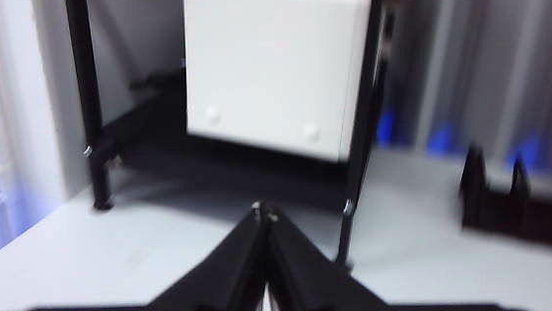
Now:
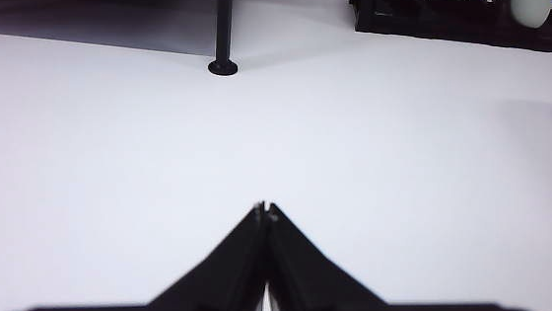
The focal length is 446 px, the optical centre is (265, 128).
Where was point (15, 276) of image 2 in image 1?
out of view
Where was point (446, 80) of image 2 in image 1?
[539, 297]
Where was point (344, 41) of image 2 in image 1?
[448, 241]
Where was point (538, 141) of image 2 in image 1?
out of view
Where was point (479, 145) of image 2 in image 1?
out of view
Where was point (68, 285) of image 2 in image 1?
out of view
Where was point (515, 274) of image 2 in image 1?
out of view
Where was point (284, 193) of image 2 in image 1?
out of view
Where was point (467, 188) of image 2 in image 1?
out of view
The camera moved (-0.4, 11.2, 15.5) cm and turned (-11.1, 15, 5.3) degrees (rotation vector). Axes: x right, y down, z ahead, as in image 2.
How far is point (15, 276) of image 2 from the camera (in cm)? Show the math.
In image 1: out of view, so can't triangulate
Depth by eye ≈ 23.1 cm
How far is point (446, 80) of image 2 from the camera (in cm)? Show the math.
In image 1: (539, 297)
Lens distortion: small
Corrected for the turn = (539, 297) rotated by (11.1, -15, -5.3) degrees = (398, 174)
Parallax in y = 174 - 80 = 94 px
Pixels from centre = 174 - 128 = 46 px
Depth = (focal length × move down - pixels from centre × move ahead) / parallax = (446 × 11.2 - 46 × 15.5) / 94 = (4995.2 - 713) / 94 = 4282.2 / 94 = 45.6 cm
